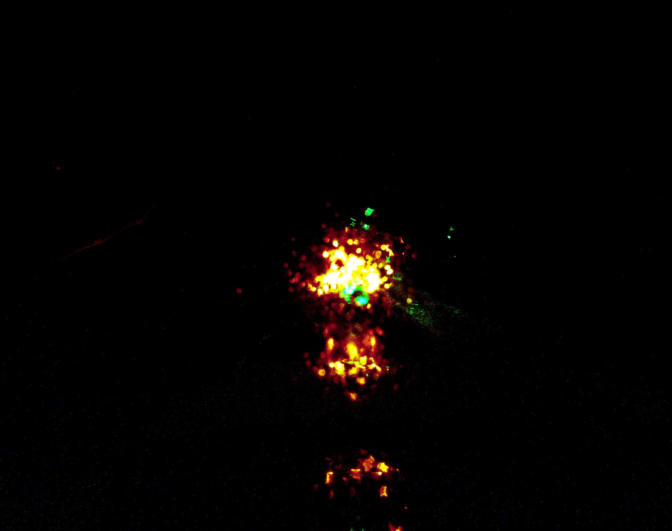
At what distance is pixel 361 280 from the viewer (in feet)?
26.7

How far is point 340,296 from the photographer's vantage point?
8113mm

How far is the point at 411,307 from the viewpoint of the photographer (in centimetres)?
797

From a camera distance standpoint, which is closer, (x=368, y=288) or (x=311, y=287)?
(x=368, y=288)

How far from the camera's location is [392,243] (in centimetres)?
3069

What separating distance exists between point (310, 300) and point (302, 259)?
45.0 m

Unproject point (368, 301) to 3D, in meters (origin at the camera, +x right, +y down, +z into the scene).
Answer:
(0.93, 1.23, 8.28)

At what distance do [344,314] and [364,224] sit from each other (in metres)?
46.9

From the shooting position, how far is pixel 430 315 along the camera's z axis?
268 inches

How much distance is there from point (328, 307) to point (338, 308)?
586 mm

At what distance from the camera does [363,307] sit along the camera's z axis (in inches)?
330

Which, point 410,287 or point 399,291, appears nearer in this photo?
point 399,291

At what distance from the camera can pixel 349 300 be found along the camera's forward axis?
8.01 m

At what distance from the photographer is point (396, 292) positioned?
11.8 m

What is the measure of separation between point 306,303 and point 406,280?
25.7 ft

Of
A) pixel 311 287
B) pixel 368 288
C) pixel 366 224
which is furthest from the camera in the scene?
pixel 366 224

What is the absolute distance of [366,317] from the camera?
7.78 metres

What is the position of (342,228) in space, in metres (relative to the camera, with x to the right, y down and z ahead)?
(0.46, -7.51, 54.47)

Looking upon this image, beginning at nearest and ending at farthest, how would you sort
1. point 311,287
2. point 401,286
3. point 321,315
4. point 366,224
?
1. point 321,315
2. point 401,286
3. point 311,287
4. point 366,224

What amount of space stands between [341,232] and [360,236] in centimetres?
420

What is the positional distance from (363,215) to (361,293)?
49770 mm

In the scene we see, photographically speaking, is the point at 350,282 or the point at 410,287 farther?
the point at 410,287

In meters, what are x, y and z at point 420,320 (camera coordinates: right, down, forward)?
(1.97, 1.38, 6.25)
